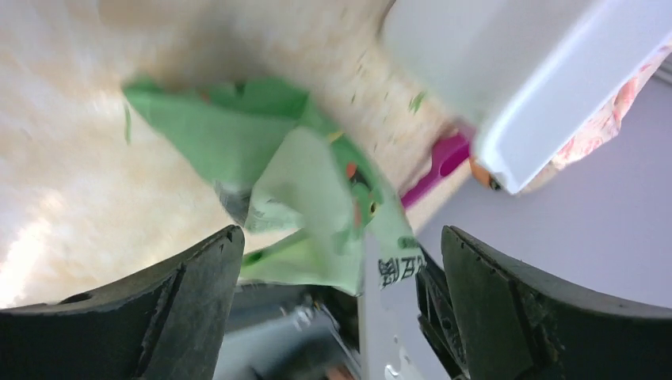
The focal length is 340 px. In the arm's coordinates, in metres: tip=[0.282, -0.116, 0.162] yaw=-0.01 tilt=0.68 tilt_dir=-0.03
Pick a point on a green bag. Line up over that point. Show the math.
Green bag: pixel (292, 177)
Spot straight below the gripper: (213, 99)
Error right in the picture ≈ 0.007 m
Error up in the picture ≈ -0.012 m
Picture right, in the arm's axes = (cos(yaw), sin(yaw)) = (cos(-0.01), sin(-0.01)) = (1.000, -0.010)
Picture up, in the arm's axes = (-sin(yaw), cos(yaw)) = (0.010, 1.000)
Move = error right · picture right + error up · picture up = 0.007 · (1.000, -0.010) + (-0.012) · (0.010, 1.000) = (0.007, -0.012) m
Goal = tip + move = (0.282, -0.116) + (0.007, -0.012) = (0.289, -0.128) m
Distance to move = √(0.007² + (-0.012)²) = 0.014 m
Lined up to begin with (within 0.02 m)? 0.014 < 0.02, so yes
